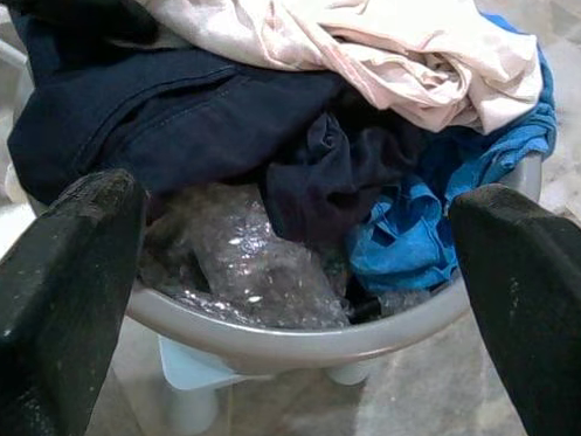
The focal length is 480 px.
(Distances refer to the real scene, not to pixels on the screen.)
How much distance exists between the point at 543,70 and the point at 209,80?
222mm

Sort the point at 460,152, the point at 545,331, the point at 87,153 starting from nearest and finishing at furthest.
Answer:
the point at 545,331
the point at 87,153
the point at 460,152

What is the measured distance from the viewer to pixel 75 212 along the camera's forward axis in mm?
75

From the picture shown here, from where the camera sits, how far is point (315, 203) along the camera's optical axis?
242mm

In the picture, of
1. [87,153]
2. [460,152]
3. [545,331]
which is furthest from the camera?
[460,152]

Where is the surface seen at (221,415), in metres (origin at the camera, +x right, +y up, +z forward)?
(-0.108, -0.305, 0.755)

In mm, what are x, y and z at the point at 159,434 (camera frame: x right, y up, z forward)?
(-199, -327, 739)

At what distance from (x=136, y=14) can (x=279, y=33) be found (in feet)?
0.264

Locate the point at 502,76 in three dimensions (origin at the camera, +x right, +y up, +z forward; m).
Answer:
(0.118, 0.079, 0.266)

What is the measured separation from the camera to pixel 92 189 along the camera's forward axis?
0.084 m

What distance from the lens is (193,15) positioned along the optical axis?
246mm

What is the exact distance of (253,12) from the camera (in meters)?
0.244

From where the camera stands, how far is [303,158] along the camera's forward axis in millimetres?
248

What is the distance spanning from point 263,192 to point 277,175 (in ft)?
0.044

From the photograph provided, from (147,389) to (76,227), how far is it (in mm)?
771

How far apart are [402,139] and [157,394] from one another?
2.118 feet

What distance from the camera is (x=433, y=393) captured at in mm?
821

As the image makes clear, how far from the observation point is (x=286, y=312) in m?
0.249

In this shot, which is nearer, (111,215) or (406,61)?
(111,215)

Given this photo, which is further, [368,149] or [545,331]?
[368,149]

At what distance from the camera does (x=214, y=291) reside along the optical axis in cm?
24.4

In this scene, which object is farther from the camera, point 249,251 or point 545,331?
point 249,251

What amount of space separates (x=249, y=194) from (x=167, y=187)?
45 mm
